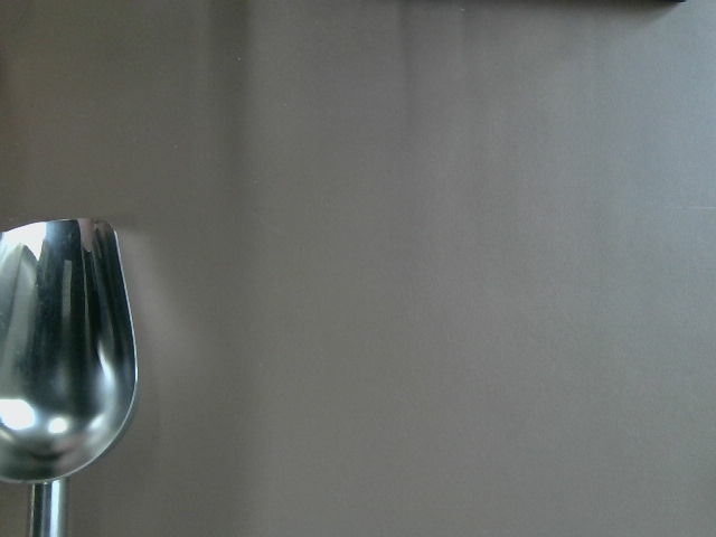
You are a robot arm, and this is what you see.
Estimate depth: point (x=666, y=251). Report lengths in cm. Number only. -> 33.1
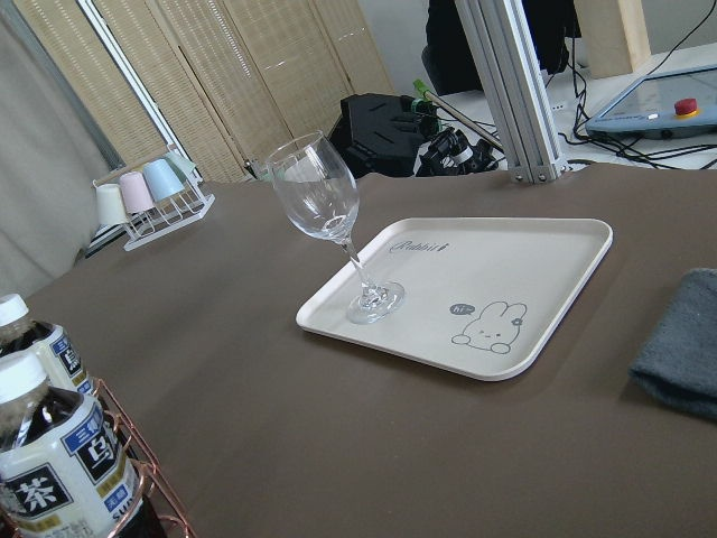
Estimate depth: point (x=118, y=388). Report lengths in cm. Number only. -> 69.2
